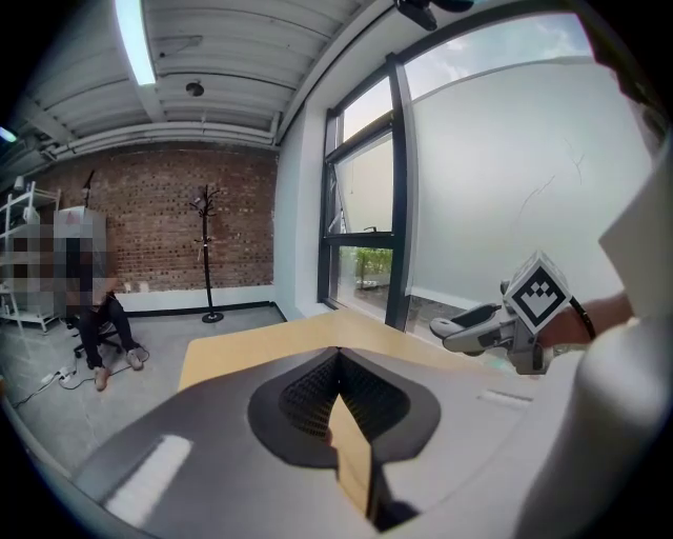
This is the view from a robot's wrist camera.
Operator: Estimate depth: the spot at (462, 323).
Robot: 9.7in
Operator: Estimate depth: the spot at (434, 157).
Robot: 26.9in
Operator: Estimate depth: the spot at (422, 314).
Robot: 34.2in
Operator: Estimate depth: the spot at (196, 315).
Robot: 71.1in
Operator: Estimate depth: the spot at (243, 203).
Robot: 80.1in
